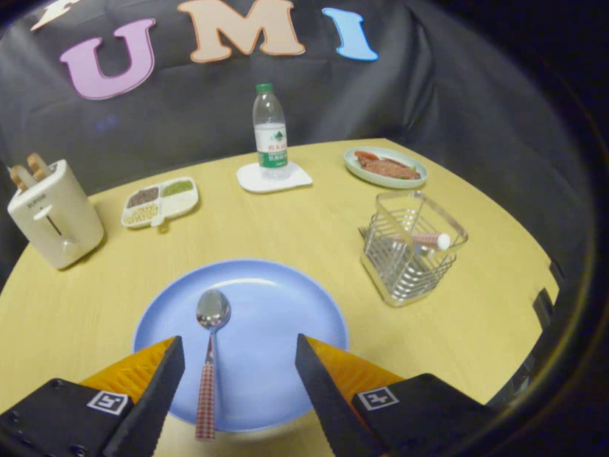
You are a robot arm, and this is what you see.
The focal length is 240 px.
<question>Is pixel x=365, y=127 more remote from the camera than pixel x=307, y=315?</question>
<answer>yes</answer>
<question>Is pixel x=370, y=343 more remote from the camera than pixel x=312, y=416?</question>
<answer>yes</answer>
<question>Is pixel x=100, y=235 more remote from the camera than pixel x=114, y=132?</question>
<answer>no</answer>
